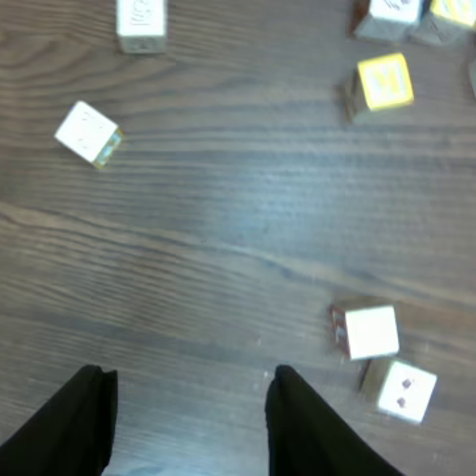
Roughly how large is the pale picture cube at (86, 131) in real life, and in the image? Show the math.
True size ≈ 3.6 cm
Opposite edges: (66, 118), (113, 150)
Size in pixels = √((113 - 66)² + (150 - 118)²) = 57 px
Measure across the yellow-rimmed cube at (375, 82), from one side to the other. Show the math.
True size ≈ 3.2 cm
Opposite edges: (370, 60), (382, 109)
Size in pixels = √((382 - 370)² + (109 - 60)²) = 50 px
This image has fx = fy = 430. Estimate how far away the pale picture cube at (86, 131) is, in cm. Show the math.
Distance = focal length · true size / size in pixels = 430 · 3.6 / 57 = 27.2 cm
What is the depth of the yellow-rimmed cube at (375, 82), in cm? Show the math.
Distance = focal length · true size / size in pixels = 430 · 3.2 / 50 = 27.5 cm
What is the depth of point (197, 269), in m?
0.30
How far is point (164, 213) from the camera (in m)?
0.30
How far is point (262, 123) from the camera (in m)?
0.30
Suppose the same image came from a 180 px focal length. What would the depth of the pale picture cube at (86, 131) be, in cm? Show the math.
Distance = focal length · true size / size in pixels = 180 · 3.6 / 57 = 11.4 cm
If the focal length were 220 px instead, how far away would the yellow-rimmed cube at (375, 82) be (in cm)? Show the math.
Distance = focal length · true size / size in pixels = 220 · 3.2 / 50 = 14.1 cm
